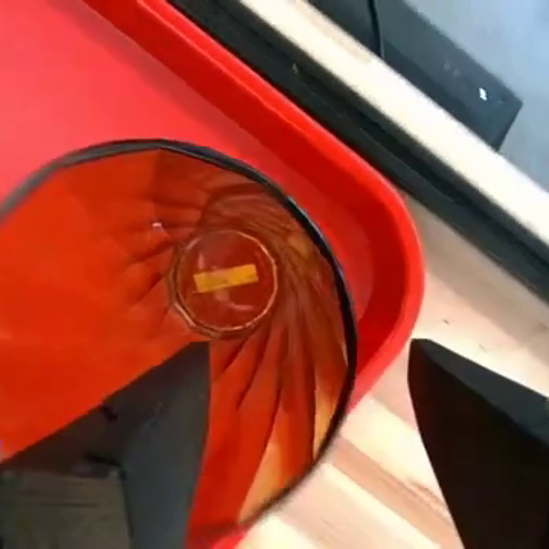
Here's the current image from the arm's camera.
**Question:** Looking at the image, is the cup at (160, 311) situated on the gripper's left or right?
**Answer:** left

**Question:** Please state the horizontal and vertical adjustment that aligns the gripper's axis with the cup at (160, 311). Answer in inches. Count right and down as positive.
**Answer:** [-2.7, 2.3]

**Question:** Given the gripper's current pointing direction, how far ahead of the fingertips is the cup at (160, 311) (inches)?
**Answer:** 5.7

